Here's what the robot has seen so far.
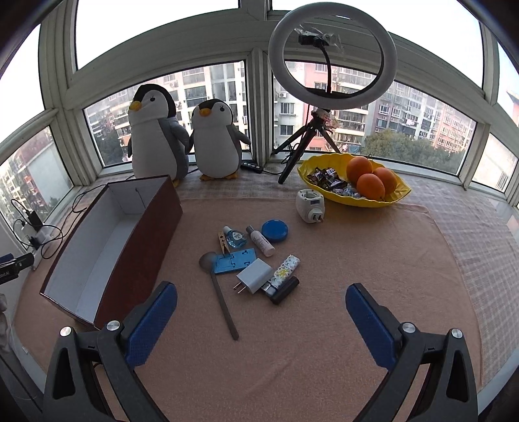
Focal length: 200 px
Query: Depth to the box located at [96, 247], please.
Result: Roughly 34.0cm
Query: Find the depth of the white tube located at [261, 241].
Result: Roughly 34.9cm
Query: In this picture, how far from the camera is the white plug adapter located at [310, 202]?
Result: Roughly 37.4cm
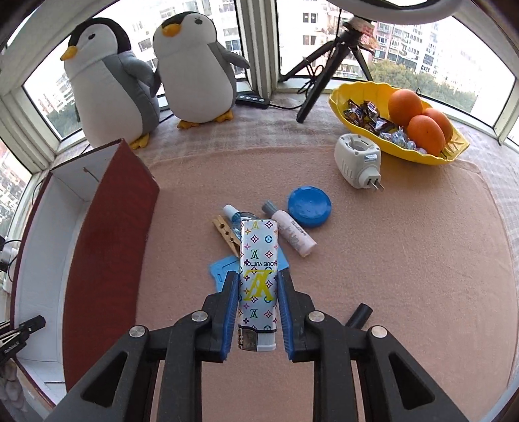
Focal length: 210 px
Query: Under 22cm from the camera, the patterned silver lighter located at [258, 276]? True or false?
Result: True
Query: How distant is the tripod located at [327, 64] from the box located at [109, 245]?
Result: Roughly 38.3cm
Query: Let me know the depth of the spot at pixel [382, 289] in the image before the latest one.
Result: Roughly 28.5cm
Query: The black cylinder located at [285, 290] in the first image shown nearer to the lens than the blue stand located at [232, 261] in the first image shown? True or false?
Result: True
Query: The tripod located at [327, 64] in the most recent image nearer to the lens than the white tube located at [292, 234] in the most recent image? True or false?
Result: False
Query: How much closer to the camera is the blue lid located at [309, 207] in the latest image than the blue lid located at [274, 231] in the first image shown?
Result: 14.8cm
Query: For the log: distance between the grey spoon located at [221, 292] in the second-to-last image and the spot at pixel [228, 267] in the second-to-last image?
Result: Roughly 4.6cm
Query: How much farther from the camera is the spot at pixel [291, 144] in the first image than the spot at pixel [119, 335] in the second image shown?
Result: 37.0cm
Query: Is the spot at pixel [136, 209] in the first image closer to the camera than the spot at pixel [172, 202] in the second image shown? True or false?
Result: False
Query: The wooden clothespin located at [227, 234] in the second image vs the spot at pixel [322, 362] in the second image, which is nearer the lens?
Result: The spot at pixel [322, 362] in the second image
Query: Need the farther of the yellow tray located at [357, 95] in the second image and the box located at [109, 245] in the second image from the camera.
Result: The yellow tray
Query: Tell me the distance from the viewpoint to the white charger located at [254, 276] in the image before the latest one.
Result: Roughly 29.4cm
